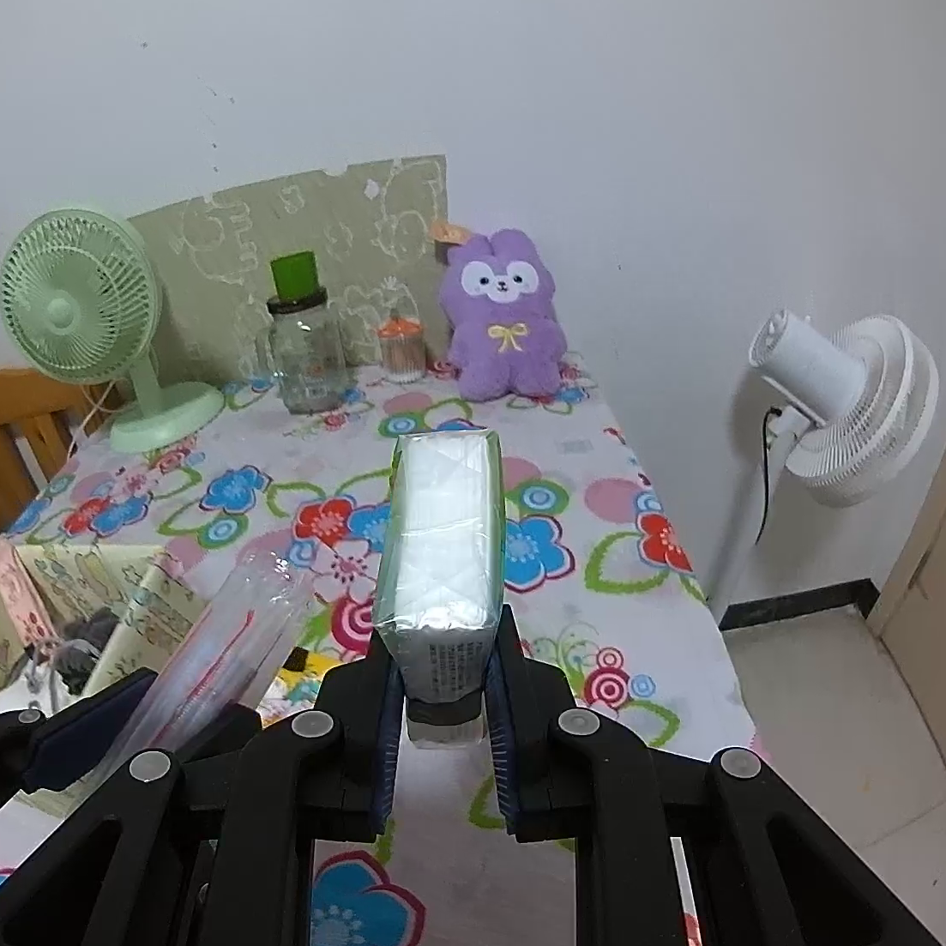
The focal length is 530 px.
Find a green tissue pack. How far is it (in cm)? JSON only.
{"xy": [446, 553], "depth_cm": 10.1}
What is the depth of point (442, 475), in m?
0.115
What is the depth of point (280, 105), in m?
0.528
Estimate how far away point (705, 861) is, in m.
0.057
